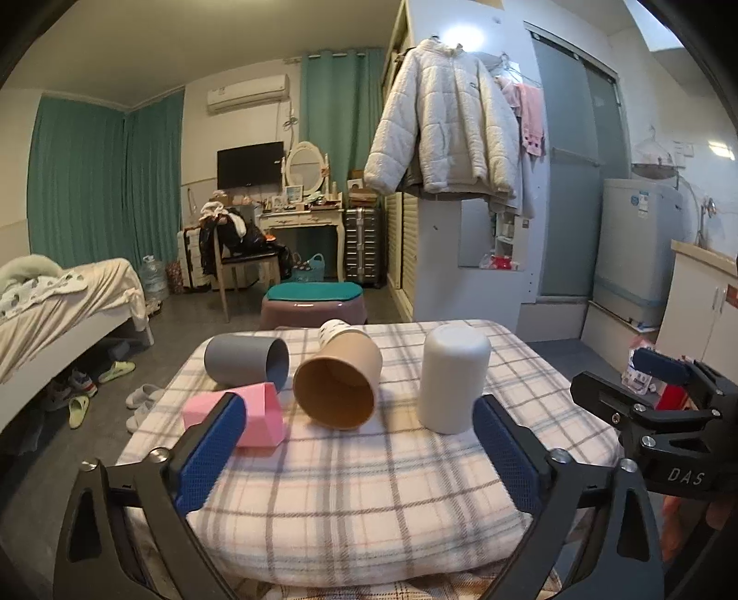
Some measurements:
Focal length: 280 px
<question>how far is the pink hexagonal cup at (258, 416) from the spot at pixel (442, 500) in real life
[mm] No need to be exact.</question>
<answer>173 millimetres</answer>
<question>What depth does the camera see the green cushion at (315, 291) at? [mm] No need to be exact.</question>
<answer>883 millimetres</answer>
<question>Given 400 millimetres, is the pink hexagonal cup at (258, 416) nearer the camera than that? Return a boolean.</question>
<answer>true</answer>
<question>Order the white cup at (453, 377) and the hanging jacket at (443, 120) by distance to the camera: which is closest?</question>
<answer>the white cup</answer>
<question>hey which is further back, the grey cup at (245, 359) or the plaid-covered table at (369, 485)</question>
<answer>the grey cup</answer>
